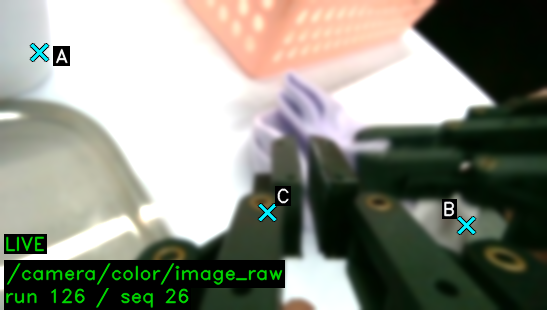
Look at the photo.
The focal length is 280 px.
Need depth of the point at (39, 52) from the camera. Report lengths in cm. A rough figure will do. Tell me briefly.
Approximately 12 centimetres.
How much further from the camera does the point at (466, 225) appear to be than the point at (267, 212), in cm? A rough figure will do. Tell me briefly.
Just about 15 centimetres.
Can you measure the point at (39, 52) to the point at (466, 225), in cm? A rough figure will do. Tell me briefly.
~28 centimetres
